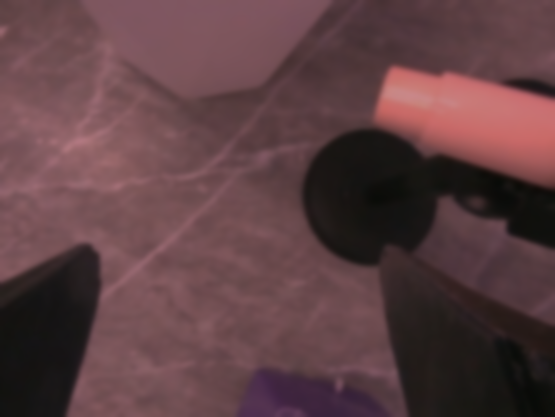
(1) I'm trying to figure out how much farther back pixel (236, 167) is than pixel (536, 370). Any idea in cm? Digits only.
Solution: 32.9
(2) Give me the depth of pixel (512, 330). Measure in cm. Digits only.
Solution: 8.6
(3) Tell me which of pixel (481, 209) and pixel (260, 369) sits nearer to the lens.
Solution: pixel (481, 209)
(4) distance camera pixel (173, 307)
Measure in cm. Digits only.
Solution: 38.2
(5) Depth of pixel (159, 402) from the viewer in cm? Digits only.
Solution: 37.5
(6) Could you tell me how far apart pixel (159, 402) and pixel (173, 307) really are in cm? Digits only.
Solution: 7.1
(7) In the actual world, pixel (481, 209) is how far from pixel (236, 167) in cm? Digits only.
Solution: 21.4
